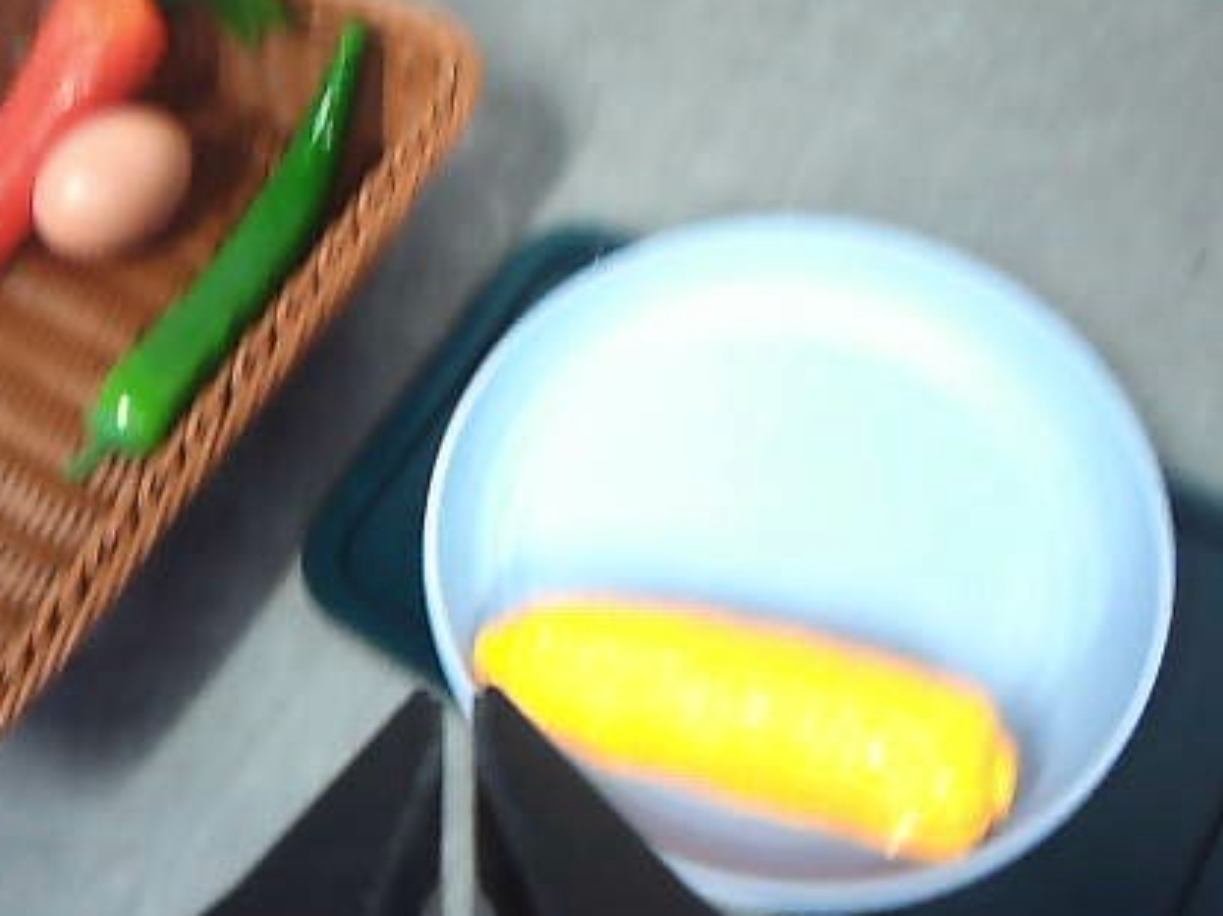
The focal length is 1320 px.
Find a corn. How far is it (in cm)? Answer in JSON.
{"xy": [811, 728], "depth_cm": 32.5}
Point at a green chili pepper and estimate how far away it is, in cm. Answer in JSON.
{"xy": [169, 366], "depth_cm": 41.2}
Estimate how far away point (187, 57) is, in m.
0.502
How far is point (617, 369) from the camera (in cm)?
42.9
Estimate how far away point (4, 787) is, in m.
0.401
